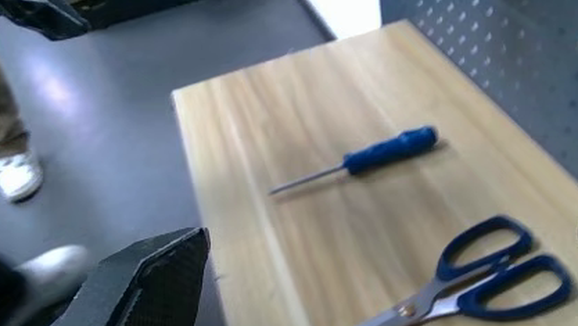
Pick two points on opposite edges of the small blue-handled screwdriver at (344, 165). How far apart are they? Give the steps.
Actual size ≈ 15.4 cm
Edge pixels: (270, 190), (436, 135)
Apparent size = √((436 - 270)² + (190 - 135)²) = 175 px
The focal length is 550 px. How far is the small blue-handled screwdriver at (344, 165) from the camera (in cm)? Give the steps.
Distance = focal length × actual size / apparent size = 550 × 15.4 / 175 = 48.4 cm
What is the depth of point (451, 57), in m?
0.594
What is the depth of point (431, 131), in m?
0.488
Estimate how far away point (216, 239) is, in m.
0.439
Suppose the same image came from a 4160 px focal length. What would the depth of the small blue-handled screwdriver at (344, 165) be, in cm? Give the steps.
Distance = focal length × actual size / apparent size = 4160 × 15.4 / 175 = 366.1 cm
